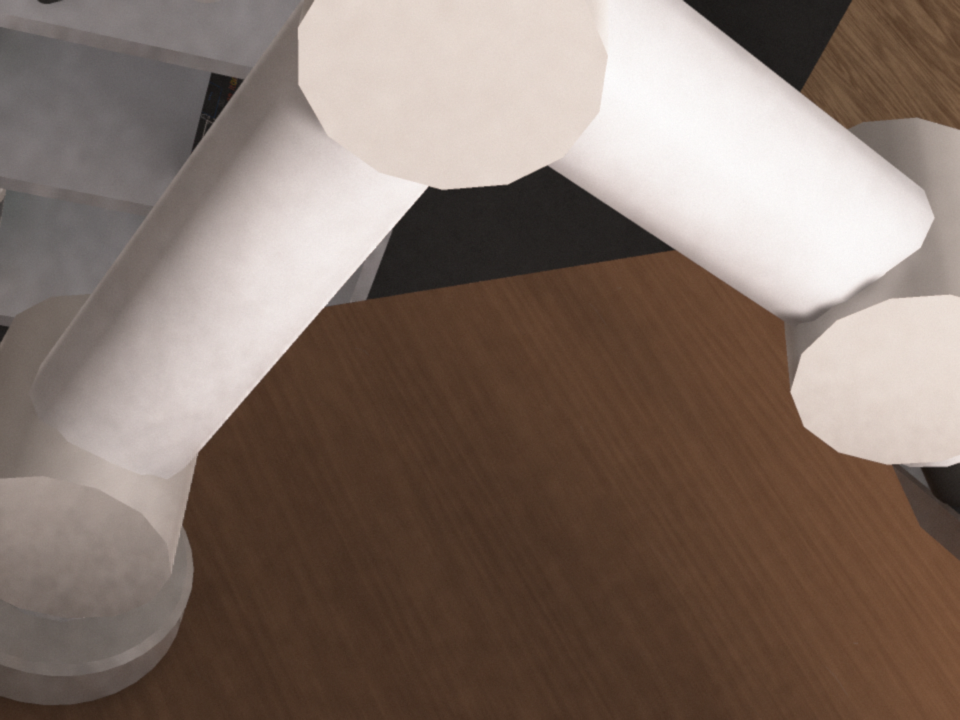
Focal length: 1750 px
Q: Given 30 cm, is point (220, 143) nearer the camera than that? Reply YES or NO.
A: NO
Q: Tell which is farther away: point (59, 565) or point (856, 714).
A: Point (856, 714)
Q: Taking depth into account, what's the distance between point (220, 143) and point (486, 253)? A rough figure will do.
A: 162 cm
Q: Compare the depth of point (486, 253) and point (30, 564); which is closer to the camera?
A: Point (30, 564)
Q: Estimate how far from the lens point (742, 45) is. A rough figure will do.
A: 279 cm
